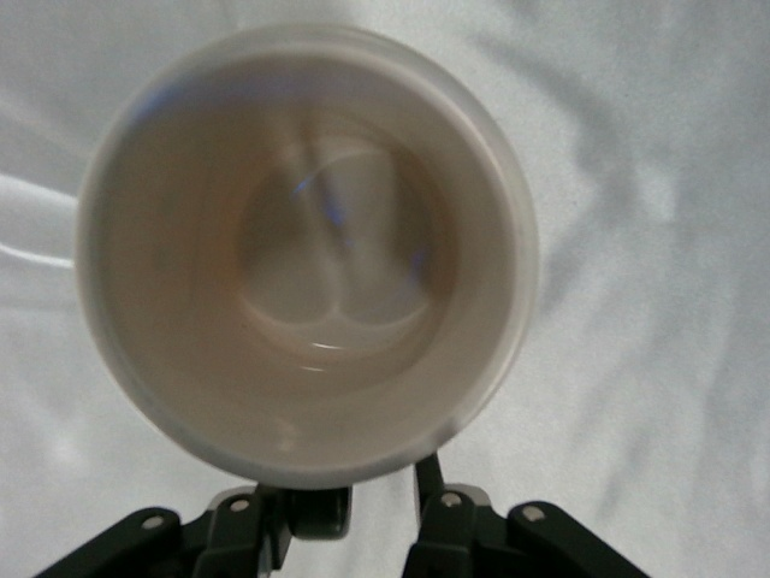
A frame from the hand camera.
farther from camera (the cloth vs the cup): cloth
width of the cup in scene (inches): 4
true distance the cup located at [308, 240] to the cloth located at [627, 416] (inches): 6
